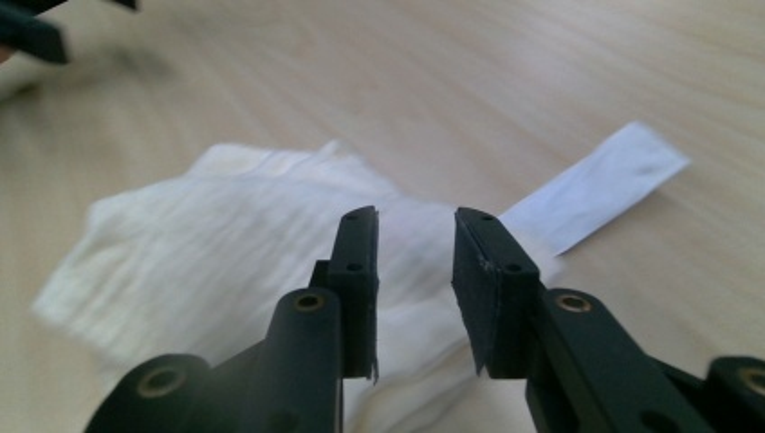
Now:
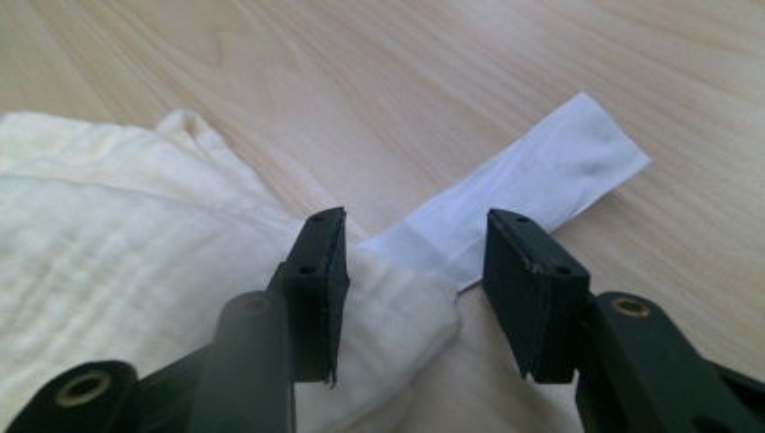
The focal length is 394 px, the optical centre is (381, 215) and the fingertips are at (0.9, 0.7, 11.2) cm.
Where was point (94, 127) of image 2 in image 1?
[275, 153]
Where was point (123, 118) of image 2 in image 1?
[292, 147]
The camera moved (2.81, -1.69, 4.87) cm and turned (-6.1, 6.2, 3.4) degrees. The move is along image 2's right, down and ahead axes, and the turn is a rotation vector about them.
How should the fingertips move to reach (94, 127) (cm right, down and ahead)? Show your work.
Same point in image 1: (275, 153)
Lens distortion: small
Corrected for the turn = (275, 153) rotated by (6.1, -6.2, -3.4) degrees = (220, 114)
Disparity in x = 220 - 94 = 126 px
Pixels from centre = 220 - 381 = -161 px
Depth = (focal length * move right - pixels from centre * move ahead) / disparity = (394 * 2.81 - (-161) * 4.87) / 126 = (1107.14 - (-784.07)) / 126 = 1891.21 / 126 = 15.0 cm
Right of the camera: about -11.1 cm
Down from the camera: about -3.4 cm
Offset = (right, down, depth) - fingertips = (-11.1, -3.4, 15.0) - (0.9, 0.7, 11.2) = (-12.0, -4.1, 3.8) cm
Between the fingers? no
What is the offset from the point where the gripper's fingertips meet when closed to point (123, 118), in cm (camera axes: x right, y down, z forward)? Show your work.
Same point in image 1: (292, 147)
Lens distortion: small
Corrected for the turn = (292, 147) rotated by (6.1, -6.2, -3.4) degrees = (238, 107)
Disparity in x = 238 - 123 = 115 px
Pixels from centre = 238 - 381 = -143 px
Depth = (focal length * move right - pixels from centre * move ahead) / disparity = (394 * 2.81 - (-143) * 4.87) / 115 = (1107.14 - (-696.41)) / 115 = 1803.55 / 115 = 15.7 cm
Right of the camera = (x - centre x) * depth / focal length = (123 - 381) * 15.7 / 394 = -10.3 cm
Down from the camera = (y - centre y) * depth / focal length = (118 - 215) * 15.7 / 394 = -3.9 cm
Offset = (right, down, depth) - fingertips = (-10.3, -3.9, 15.7) - (0.9, 0.7, 11.2) = (-11.2, -4.6, 4.5) cm
Between the fingers? no
